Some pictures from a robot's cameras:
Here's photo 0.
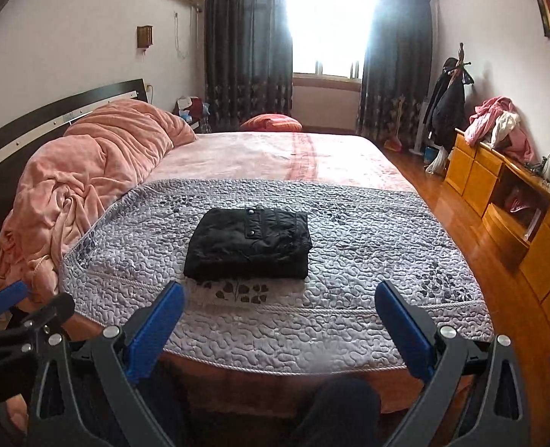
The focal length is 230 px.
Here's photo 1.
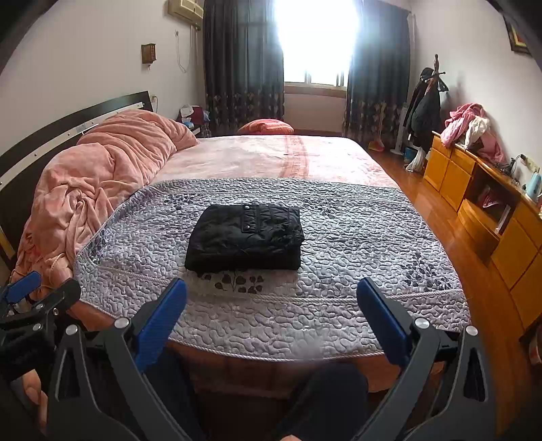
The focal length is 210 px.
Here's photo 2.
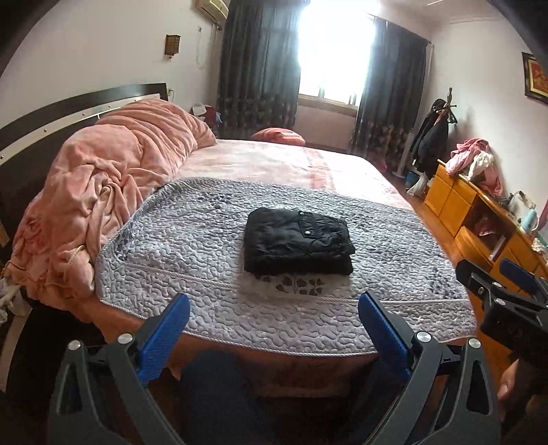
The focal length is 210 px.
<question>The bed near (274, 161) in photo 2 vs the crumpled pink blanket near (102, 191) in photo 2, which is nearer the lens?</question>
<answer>crumpled pink blanket</answer>
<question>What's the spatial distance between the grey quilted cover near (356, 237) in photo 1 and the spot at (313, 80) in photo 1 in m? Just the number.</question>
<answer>3.22</answer>
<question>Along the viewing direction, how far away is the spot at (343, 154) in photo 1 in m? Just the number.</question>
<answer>1.33</answer>
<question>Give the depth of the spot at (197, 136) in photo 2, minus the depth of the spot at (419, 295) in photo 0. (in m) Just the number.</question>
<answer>0.88</answer>
